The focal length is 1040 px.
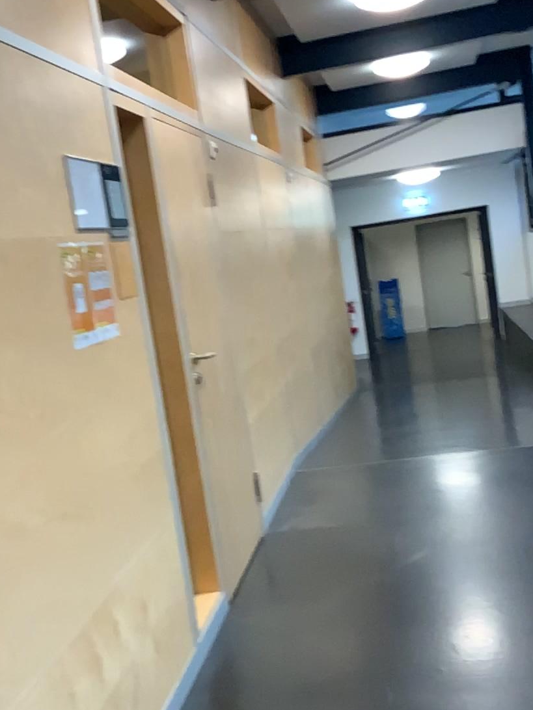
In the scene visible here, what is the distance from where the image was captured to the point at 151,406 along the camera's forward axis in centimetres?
375

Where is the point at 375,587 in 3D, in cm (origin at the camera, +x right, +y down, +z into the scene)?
(44, 94, 418)

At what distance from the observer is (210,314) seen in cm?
484

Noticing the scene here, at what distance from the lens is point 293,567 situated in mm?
4582

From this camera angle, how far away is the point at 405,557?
4.48 metres

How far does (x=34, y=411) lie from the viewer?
258 centimetres

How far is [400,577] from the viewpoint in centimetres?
424

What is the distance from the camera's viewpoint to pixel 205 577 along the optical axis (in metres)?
4.28

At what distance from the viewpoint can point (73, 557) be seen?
106 inches

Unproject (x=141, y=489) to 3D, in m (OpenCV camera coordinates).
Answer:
(-0.42, 0.45, 3.47)

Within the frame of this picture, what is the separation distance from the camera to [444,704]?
3.07m
